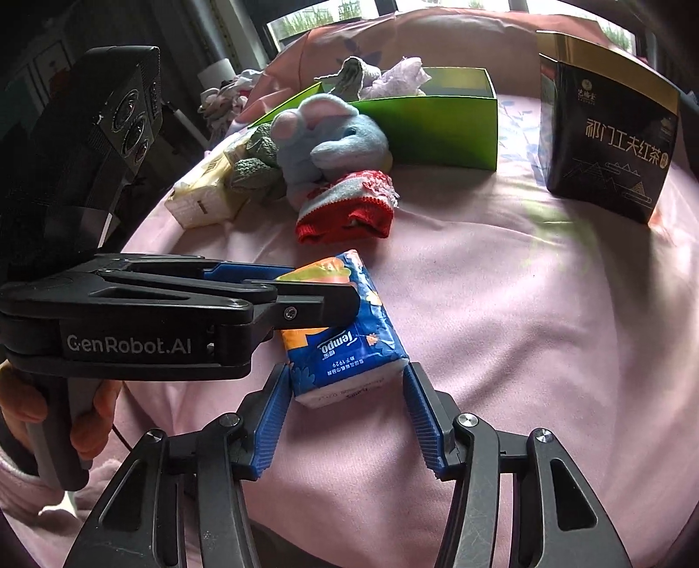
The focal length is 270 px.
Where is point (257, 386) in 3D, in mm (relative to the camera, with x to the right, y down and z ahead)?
(-51, 49, 141)

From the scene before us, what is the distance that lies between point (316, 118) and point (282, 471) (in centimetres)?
25.0

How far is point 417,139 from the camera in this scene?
0.21 meters

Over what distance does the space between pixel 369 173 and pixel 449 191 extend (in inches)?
2.87

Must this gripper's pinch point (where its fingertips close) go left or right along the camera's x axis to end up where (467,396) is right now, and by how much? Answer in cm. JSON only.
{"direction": "right", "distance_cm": 5.4}

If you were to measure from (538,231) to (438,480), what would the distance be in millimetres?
170

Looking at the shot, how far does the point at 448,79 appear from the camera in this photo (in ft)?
0.90

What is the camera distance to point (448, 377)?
0.12 meters

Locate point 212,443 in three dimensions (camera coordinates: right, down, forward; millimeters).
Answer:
(-39, 42, 63)

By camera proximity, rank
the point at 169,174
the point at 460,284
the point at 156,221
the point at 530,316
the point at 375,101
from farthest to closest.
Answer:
the point at 169,174
the point at 156,221
the point at 375,101
the point at 460,284
the point at 530,316

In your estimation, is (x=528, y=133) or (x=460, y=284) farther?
(x=528, y=133)

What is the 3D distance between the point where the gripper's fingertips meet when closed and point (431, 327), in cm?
4.8

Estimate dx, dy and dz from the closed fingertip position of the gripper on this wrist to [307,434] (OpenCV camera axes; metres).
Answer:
(-0.021, 0.030, -0.010)

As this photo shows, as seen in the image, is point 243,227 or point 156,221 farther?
point 156,221

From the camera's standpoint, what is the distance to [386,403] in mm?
119

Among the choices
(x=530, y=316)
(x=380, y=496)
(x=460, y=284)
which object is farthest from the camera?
(x=460, y=284)

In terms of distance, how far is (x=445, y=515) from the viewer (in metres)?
0.08

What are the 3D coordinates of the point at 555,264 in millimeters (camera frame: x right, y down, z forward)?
(132, -22, 133)

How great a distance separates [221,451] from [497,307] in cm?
14.1

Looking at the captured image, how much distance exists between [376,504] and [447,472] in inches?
2.04

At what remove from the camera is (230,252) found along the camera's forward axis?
0.723ft

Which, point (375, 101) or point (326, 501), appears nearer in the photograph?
point (326, 501)

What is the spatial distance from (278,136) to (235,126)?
0.53 m

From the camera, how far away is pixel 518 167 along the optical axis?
0.654 ft

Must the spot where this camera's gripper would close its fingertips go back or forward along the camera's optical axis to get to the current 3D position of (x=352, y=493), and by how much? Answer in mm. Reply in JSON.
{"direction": "back", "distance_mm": 32}

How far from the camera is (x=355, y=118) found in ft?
0.62

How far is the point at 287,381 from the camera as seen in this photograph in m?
0.11
